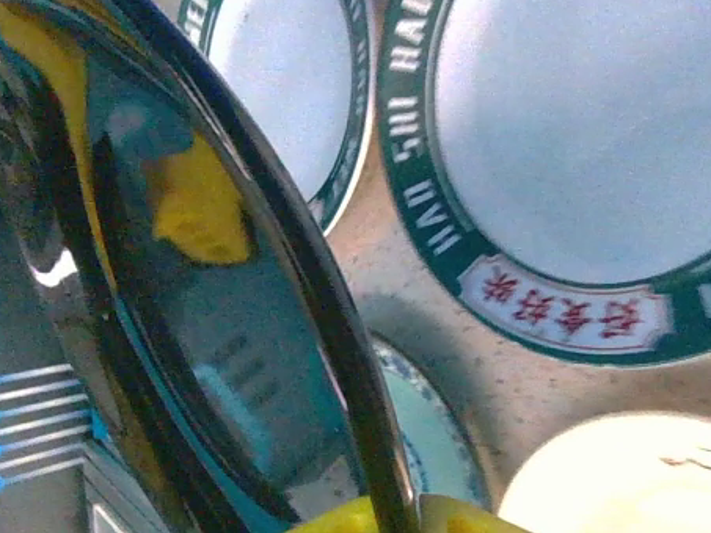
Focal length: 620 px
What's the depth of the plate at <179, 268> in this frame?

0.139 metres

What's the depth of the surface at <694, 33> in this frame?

0.170 metres

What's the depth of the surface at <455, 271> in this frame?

0.230 metres

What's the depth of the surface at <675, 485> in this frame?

0.187 metres

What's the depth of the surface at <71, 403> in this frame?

0.672 metres

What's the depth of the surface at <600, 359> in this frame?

0.184 metres

